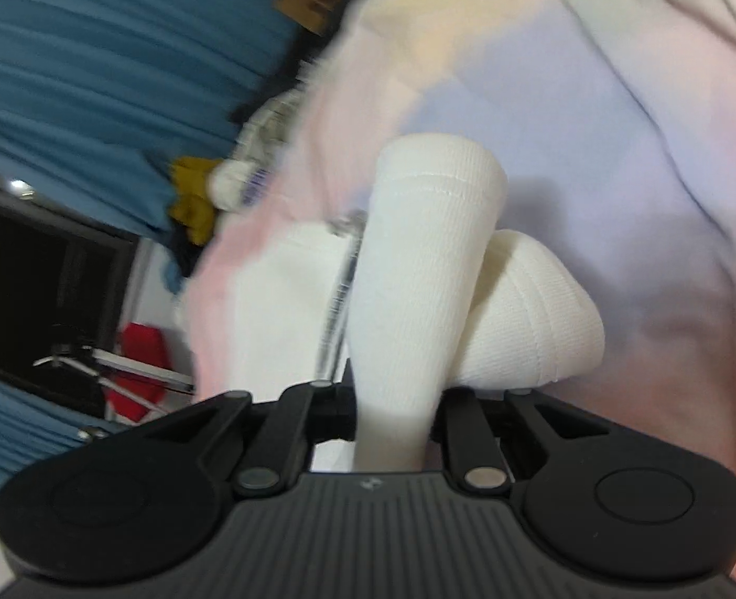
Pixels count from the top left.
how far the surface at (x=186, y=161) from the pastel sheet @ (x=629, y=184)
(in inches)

That's roughly 50.1 in.

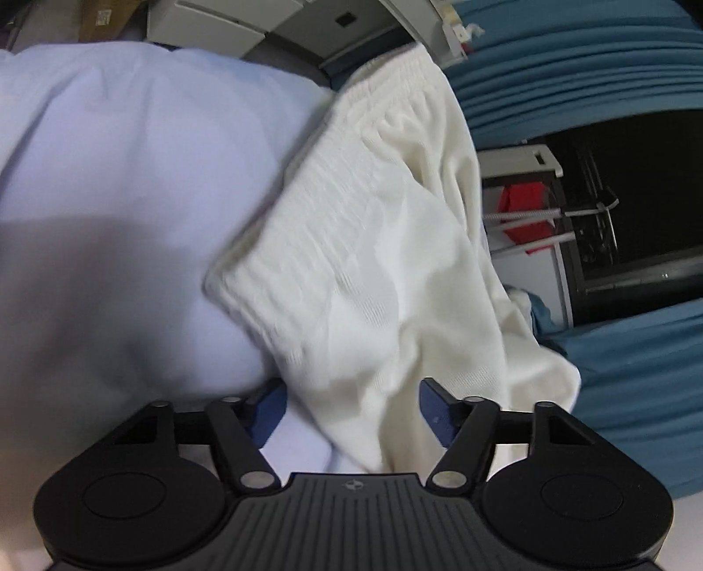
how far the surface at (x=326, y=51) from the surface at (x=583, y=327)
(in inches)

That's roughly 80.3 in.

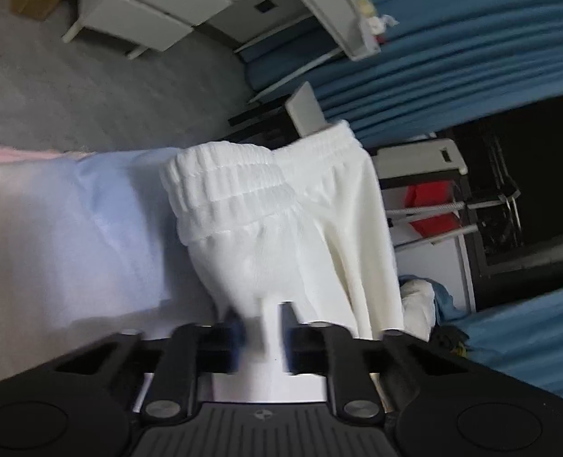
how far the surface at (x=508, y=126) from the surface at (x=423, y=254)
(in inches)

That's roughly 35.3 in.

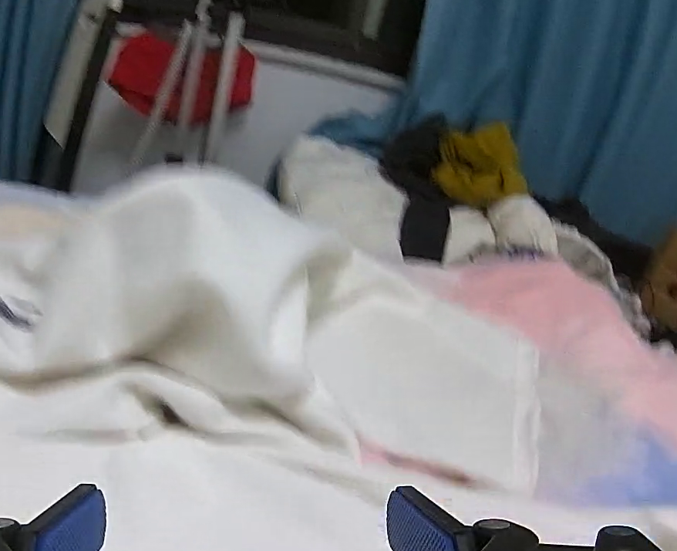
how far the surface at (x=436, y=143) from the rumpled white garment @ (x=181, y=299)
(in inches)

That's roughly 47.7 in.

